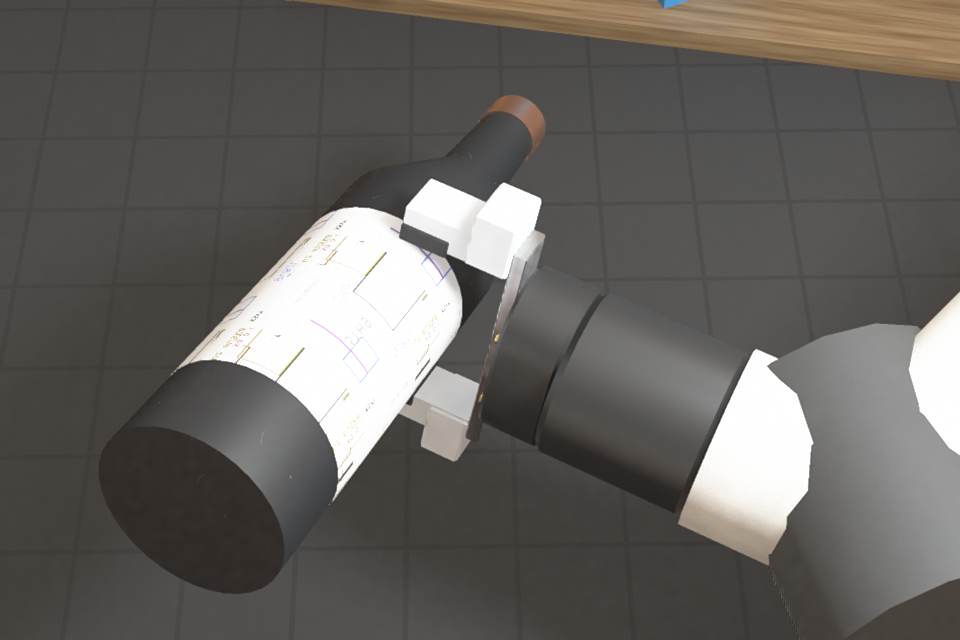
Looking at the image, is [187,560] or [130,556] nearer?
[187,560]

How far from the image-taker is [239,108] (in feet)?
3.061

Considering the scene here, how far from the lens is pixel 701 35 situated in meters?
0.952

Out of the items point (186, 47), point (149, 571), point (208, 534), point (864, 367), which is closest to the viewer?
point (208, 534)

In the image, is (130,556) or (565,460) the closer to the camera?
(565,460)

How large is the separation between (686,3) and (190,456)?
1.758 ft

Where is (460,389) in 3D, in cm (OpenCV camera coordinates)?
(-0.9, 3.0, 69.1)

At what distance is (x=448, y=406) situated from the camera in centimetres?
68.1

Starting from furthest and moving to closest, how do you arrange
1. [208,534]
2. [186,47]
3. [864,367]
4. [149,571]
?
1. [186,47]
2. [149,571]
3. [864,367]
4. [208,534]

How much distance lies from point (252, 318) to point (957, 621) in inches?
11.28

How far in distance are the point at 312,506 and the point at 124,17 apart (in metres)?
0.511

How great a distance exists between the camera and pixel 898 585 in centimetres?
56.1

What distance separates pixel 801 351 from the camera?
616 mm

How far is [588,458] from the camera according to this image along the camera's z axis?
0.628m

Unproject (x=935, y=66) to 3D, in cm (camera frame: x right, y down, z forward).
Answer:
(27.0, -15.0, 94.1)

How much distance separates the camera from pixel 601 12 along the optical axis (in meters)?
0.960

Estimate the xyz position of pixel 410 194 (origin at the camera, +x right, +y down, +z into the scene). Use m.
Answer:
(-0.029, -0.052, 0.658)

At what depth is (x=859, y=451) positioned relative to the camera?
58.9 cm

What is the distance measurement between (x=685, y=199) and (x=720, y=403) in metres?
0.304

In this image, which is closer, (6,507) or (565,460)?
(565,460)

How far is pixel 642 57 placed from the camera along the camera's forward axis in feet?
3.143

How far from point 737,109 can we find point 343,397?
0.435 meters

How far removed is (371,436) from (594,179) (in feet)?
1.131
